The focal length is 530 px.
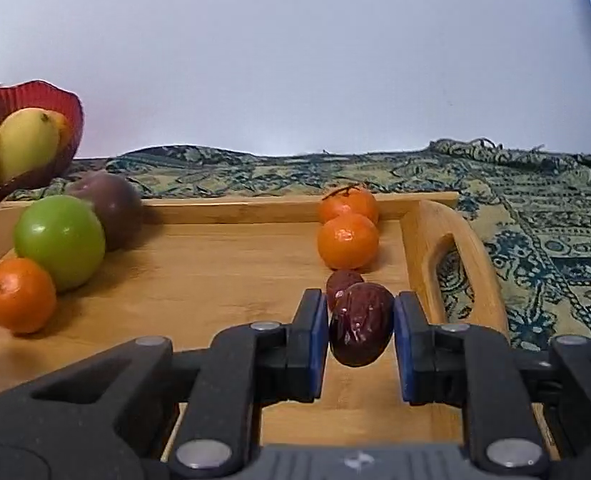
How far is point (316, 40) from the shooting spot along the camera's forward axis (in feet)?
2.217

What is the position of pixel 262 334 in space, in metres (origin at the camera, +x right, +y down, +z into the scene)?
(-0.007, 0.018, 0.102)

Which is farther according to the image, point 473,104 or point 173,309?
point 473,104

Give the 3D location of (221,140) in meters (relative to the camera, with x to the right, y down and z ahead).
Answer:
(-0.107, -0.140, 0.748)

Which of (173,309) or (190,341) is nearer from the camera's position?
(190,341)

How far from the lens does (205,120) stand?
74.0 centimetres

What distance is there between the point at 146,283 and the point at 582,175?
1.385 ft

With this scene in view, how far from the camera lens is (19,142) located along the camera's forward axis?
51.6cm

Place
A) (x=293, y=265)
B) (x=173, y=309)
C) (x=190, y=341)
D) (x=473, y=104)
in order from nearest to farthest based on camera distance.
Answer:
(x=190, y=341), (x=173, y=309), (x=293, y=265), (x=473, y=104)

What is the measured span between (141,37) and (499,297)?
0.661 m

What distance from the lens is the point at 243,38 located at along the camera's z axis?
68.9 cm

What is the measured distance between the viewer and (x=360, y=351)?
5.27 inches

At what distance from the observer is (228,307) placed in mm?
290

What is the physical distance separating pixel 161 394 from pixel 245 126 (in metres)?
0.675

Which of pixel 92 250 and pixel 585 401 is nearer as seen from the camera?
pixel 585 401

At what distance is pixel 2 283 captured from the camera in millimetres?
255

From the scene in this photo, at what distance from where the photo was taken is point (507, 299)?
0.920ft

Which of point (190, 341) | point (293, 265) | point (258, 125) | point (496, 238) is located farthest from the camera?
point (258, 125)

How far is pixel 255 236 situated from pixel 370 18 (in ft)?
1.398

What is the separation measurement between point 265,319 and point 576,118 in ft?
1.967

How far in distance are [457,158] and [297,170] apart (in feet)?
0.589

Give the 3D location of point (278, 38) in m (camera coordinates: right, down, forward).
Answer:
(-0.028, -0.269, 0.682)

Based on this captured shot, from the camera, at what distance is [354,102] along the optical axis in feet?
2.297
